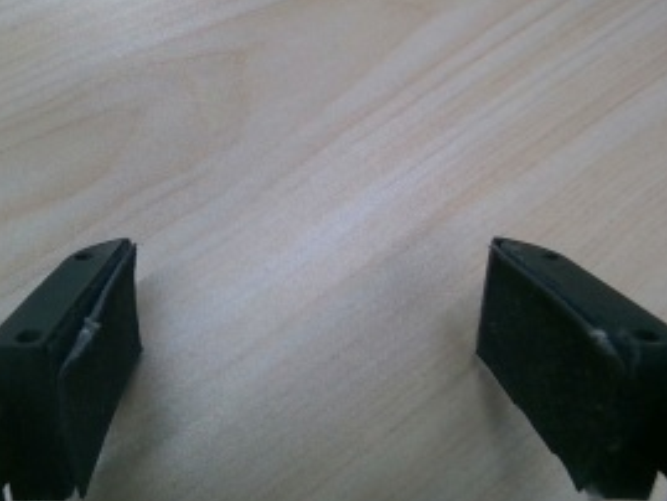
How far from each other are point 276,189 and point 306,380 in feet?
0.139

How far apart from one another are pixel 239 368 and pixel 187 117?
6.0 centimetres

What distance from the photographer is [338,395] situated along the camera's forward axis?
107mm

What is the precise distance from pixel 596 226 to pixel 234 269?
3.29 inches

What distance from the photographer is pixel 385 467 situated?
104 mm

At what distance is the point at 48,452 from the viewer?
61 millimetres

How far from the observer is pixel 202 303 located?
0.108m

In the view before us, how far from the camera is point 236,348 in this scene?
106mm

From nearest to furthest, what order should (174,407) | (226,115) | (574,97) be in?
(174,407) → (226,115) → (574,97)

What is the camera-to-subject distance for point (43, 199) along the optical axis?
10.9 centimetres

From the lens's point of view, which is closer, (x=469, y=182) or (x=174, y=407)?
(x=174, y=407)

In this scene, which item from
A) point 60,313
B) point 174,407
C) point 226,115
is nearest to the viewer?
point 60,313

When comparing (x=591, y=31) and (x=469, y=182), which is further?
(x=591, y=31)

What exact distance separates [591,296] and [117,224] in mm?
88

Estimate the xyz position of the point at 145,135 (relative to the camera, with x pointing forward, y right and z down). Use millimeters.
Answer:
(120, -44, -27)

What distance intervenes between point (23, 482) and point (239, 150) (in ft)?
0.268

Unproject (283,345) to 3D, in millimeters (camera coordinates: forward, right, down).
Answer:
(108, -10, 19)

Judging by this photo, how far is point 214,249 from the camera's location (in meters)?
0.113

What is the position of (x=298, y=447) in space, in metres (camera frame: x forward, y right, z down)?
(0.102, -0.007, 0.037)

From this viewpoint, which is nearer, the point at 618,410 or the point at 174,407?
the point at 618,410

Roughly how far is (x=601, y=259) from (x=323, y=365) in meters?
0.068

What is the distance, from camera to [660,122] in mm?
148

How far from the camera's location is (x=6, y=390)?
0.059 metres
